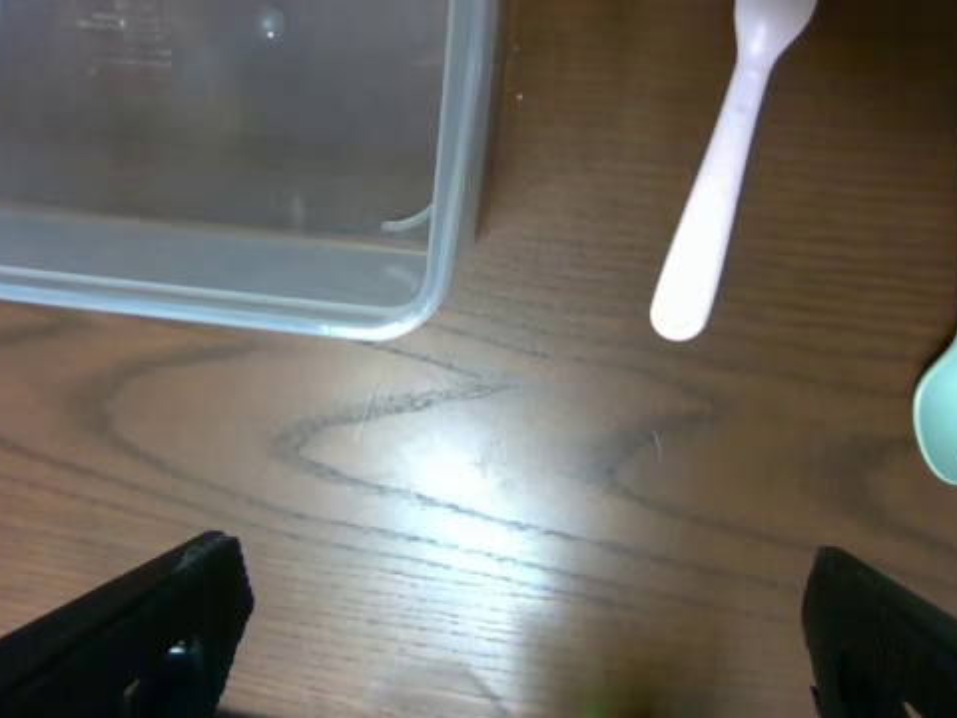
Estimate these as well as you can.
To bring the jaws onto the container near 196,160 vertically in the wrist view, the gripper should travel 1.4 in up.
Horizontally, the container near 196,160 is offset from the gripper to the left.
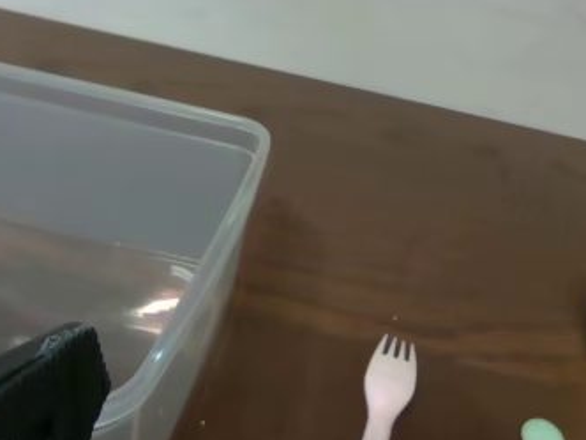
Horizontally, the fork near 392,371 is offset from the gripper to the right.
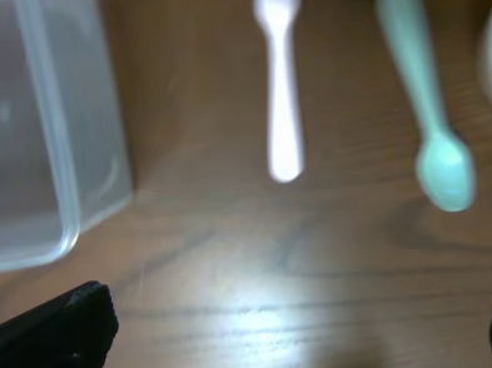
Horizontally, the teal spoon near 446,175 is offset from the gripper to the right.
